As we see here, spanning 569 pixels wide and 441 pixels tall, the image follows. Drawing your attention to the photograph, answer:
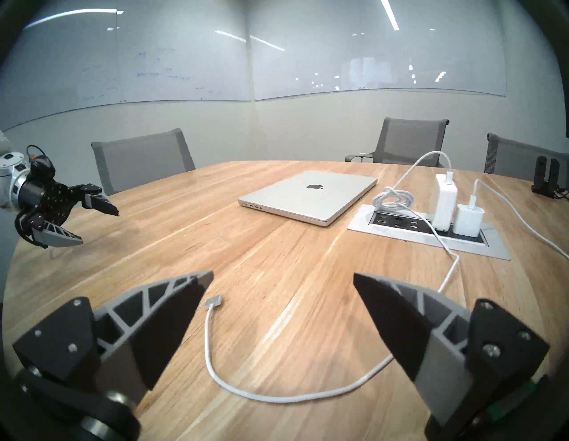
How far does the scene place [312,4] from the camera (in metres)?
2.066

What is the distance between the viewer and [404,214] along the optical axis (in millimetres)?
385

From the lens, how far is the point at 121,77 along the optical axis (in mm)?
1526

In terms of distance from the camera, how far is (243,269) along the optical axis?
0.277 metres

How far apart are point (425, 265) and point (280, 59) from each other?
3005mm

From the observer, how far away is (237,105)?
265.1cm

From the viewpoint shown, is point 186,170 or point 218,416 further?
point 186,170

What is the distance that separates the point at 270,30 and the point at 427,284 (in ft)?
10.702

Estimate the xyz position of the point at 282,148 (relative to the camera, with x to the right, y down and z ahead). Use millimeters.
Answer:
(13, -928, 2916)

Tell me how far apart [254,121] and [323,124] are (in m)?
0.994

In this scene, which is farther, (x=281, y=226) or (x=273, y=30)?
(x=273, y=30)

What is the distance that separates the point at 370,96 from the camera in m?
2.169

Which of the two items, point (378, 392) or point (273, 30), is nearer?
point (378, 392)

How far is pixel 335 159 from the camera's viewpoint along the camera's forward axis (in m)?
2.604

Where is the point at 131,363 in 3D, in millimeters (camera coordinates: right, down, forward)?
(-44, 44, 54)

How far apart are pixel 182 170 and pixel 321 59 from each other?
214.3cm

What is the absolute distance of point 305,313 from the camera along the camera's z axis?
205mm

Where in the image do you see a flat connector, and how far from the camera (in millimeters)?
(214, 300), 218 millimeters

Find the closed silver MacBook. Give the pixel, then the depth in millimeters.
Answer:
[311,197], 460 millimeters
